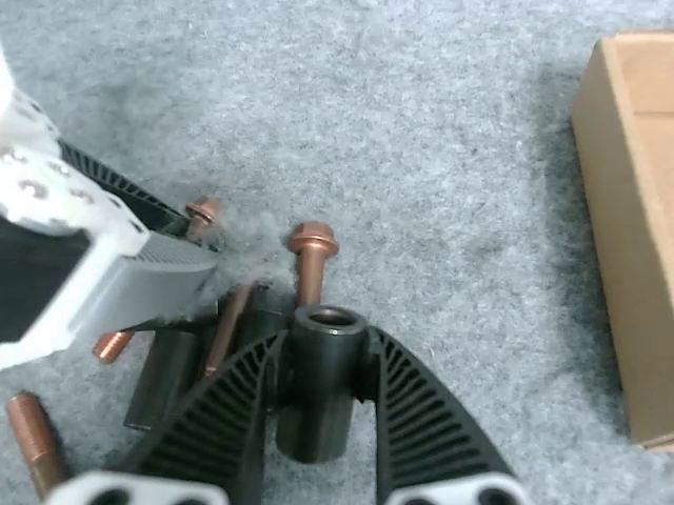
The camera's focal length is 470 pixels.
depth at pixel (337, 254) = 19 centimetres
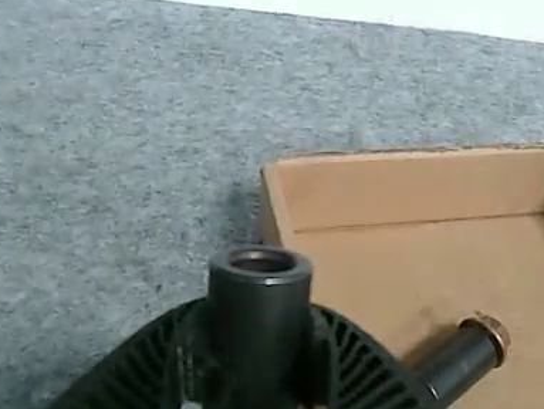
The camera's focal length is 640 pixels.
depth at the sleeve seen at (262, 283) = 11 centimetres
